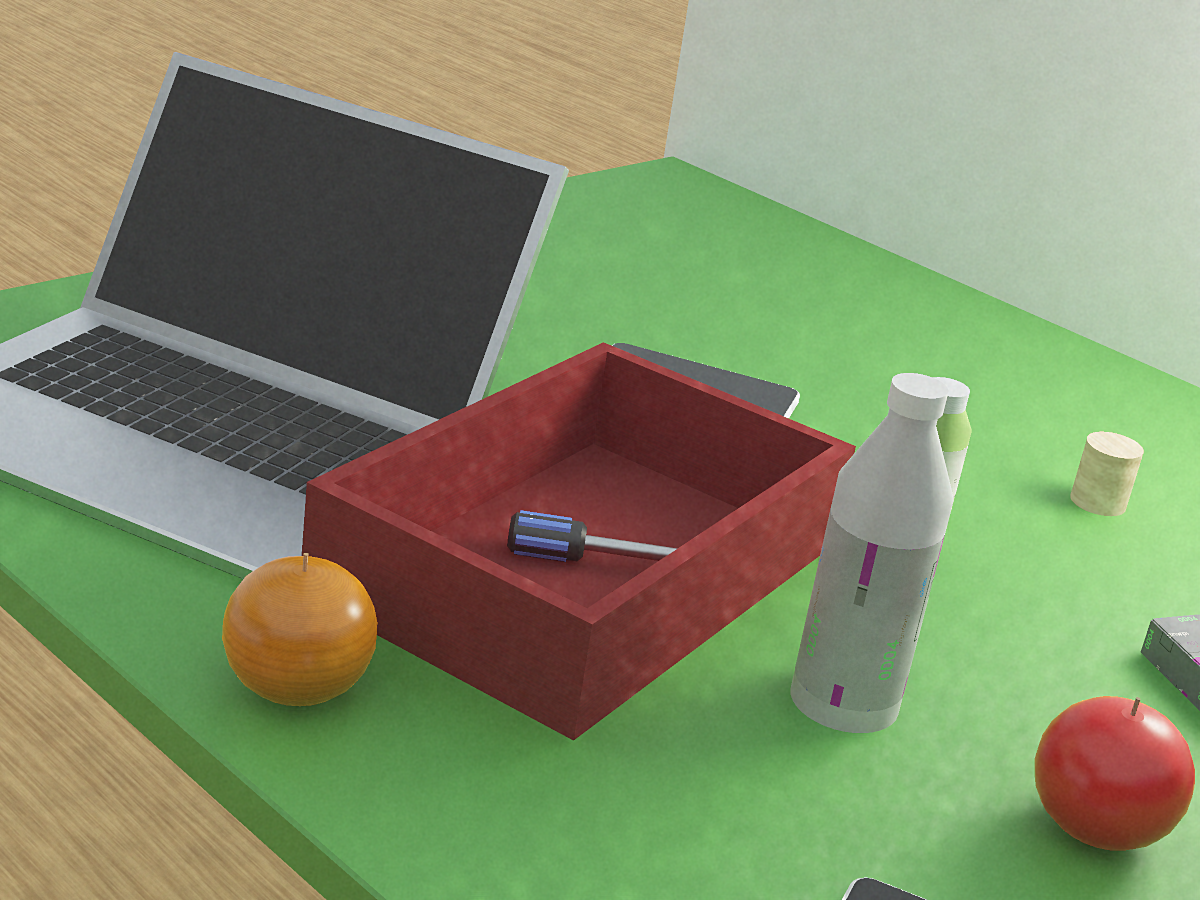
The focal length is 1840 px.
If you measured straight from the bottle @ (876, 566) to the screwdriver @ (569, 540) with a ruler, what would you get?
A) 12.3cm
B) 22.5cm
B

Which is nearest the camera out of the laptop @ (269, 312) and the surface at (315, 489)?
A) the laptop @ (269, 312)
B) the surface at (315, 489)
B

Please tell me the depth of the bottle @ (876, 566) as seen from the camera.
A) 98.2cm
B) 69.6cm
A

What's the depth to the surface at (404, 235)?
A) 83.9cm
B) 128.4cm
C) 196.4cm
B

